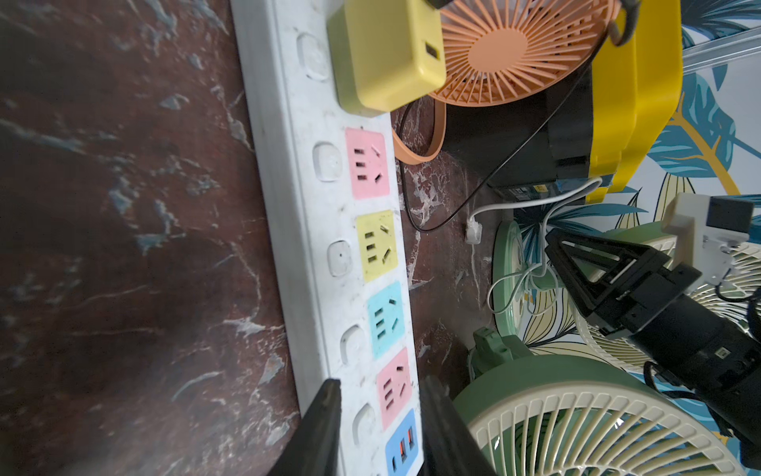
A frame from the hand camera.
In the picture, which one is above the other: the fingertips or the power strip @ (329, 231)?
The power strip @ (329, 231) appears above the fingertips in the picture.
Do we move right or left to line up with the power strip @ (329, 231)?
From the hand's current position, the power strip @ (329, 231) is to the left.
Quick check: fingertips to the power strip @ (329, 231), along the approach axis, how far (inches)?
Only counting the approach direction, the power strip @ (329, 231) is forward of the fingertip plane by 1.9 in.
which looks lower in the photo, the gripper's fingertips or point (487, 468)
Point (487, 468) is lower in the photo.
